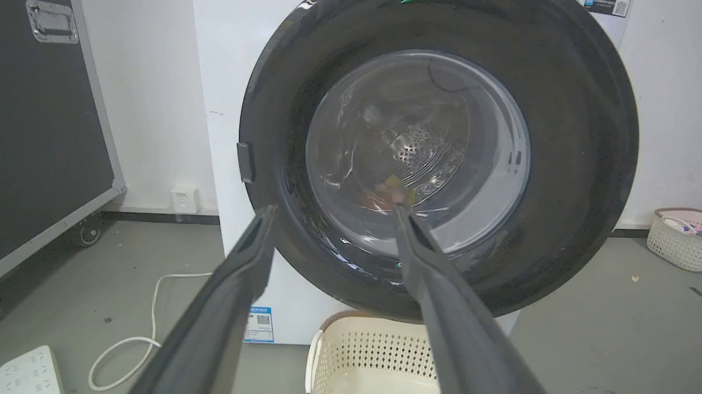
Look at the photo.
### Where along the depth axis is the surface at x=141, y=61, counting from the camera? In centimeters, please.
Approx. 88.3 cm.

### Quick one: depth of the surface at x=434, y=89? In centimeters, please.
Approx. 44.2 cm.

### how far behind the surface at x=263, y=87, depth-wise, is the surface at x=647, y=292? In centimeters, please.
Approx. 50.5 cm.

### Find the depth of the surface at x=474, y=200. In centimeters, please.
Approx. 50.5 cm.

